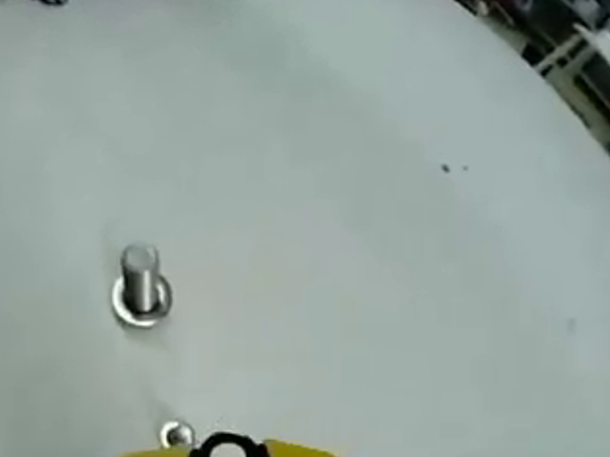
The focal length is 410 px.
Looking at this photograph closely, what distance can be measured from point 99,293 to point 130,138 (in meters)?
0.136

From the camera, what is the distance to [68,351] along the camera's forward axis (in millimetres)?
203

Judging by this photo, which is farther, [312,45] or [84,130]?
[312,45]

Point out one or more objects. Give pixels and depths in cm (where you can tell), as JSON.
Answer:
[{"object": "round white worktop", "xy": [396, 188], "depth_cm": 37.0}, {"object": "thin threaded stud", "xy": [177, 436]}]

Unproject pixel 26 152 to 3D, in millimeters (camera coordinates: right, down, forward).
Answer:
(-213, -66, 263)

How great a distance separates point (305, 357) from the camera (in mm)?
255

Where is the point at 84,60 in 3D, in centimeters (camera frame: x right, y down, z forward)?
(-20.7, -17.2, 33.8)

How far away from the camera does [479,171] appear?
0.442 metres

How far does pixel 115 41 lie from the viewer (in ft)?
1.203

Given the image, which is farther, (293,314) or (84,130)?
(84,130)

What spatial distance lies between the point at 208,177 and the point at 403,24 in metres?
0.497

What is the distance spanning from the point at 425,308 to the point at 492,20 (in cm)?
445.5

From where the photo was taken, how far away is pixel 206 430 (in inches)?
8.23

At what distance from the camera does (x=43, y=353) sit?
0.196 metres

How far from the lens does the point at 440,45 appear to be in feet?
2.030

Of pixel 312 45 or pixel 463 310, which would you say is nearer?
pixel 463 310

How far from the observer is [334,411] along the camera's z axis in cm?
24.2

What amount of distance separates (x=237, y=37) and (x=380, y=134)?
0.193 meters
